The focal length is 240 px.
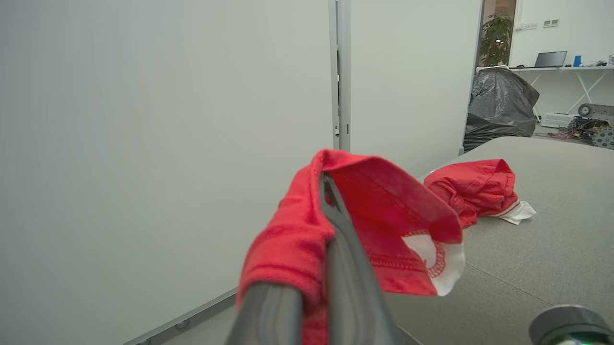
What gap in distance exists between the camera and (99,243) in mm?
470

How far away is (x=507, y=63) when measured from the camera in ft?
10.793

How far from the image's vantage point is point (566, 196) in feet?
1.665

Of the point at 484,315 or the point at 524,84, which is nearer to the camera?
the point at 484,315

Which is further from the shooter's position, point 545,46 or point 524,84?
point 545,46

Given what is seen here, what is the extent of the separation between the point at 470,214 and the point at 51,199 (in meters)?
0.802

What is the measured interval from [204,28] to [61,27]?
239mm

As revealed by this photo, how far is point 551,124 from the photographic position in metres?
2.662

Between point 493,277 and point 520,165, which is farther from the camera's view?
point 520,165

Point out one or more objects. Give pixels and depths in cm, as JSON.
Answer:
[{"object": "seat", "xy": [551, 249], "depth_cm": 37.3}]

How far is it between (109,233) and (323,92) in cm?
64.9

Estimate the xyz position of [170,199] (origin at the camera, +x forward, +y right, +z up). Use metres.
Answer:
(0.537, -0.317, -0.081)

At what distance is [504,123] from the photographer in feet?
4.315

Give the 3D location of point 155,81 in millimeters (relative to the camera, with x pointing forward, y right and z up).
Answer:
(464, -307, 168)

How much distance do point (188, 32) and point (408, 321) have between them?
76.2 cm

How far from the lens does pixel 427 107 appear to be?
1.087 metres

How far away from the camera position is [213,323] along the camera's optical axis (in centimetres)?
66.6

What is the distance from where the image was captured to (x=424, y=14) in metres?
0.922
